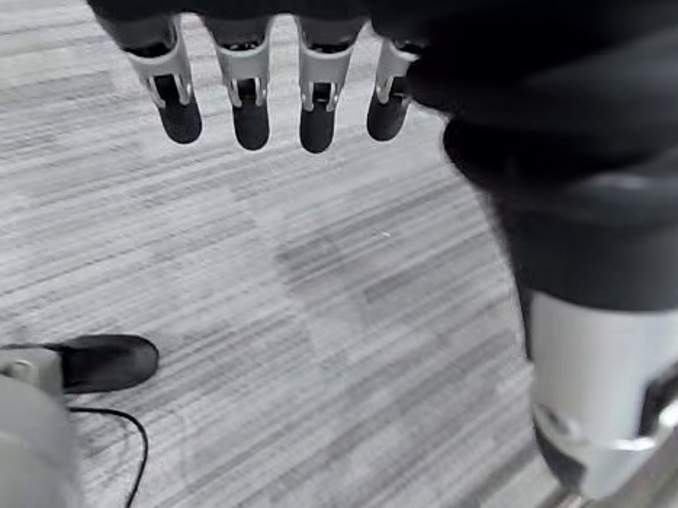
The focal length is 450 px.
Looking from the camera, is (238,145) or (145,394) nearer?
(145,394)

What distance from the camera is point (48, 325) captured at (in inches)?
21.04

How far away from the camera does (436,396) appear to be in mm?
760

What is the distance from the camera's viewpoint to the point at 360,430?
2.263 ft

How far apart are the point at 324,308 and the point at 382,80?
577 mm

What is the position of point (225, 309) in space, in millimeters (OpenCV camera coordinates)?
(-158, 78, 630)

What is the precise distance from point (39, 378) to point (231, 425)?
13.91 inches

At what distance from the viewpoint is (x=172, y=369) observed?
23.09 inches

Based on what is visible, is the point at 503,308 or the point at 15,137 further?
the point at 503,308

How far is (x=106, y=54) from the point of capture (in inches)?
24.23

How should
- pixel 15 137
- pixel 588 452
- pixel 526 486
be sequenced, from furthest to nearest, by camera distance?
1. pixel 526 486
2. pixel 15 137
3. pixel 588 452

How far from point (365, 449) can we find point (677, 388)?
2.256ft

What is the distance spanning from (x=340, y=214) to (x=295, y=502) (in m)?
0.423

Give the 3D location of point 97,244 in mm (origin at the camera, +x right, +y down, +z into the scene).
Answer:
(-310, -12, 572)

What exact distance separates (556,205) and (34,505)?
20.4 cm

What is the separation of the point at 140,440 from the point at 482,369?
0.556m

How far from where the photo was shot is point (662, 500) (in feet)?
3.135

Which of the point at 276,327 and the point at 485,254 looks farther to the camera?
the point at 485,254

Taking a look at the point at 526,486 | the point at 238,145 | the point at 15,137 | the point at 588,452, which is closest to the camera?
the point at 588,452

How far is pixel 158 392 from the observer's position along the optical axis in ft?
1.889

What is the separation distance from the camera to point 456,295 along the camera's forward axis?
0.816 meters

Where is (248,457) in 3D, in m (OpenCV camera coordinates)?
(-0.121, 0.273, 0.612)

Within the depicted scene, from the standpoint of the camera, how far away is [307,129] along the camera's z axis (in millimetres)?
174
